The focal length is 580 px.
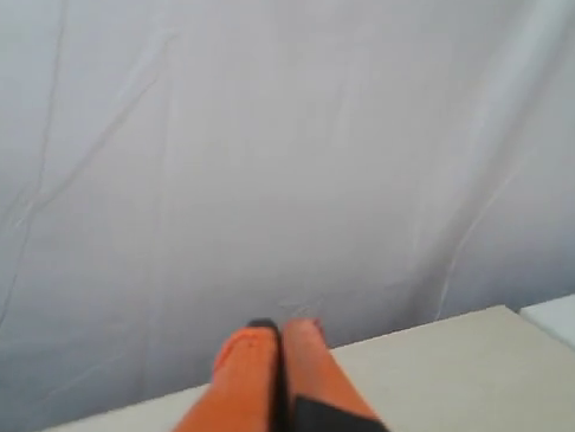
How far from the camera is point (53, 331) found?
716mm

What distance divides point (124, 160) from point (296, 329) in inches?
23.22

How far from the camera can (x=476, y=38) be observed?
843 mm

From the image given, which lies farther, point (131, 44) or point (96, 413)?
point (96, 413)

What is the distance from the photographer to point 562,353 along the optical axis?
950 millimetres

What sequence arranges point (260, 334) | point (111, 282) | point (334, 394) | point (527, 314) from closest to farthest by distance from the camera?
point (334, 394) → point (260, 334) → point (111, 282) → point (527, 314)

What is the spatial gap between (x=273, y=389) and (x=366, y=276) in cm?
90.3

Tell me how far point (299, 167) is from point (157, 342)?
1.020ft

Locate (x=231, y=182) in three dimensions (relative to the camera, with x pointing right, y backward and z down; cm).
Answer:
(-7.3, -75.0, -4.3)

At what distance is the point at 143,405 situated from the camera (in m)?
0.691

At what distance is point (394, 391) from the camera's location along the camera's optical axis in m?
0.777

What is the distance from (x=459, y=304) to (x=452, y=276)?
0.083 meters

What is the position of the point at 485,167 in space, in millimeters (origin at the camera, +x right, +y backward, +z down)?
(333, -989, -82)

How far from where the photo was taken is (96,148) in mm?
638

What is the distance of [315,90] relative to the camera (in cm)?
75.1

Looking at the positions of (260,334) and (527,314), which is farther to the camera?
(527,314)

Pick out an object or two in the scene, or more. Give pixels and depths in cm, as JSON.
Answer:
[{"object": "backdrop cloth", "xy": [253, 126], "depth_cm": 72.9}]

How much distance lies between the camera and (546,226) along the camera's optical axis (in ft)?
3.833
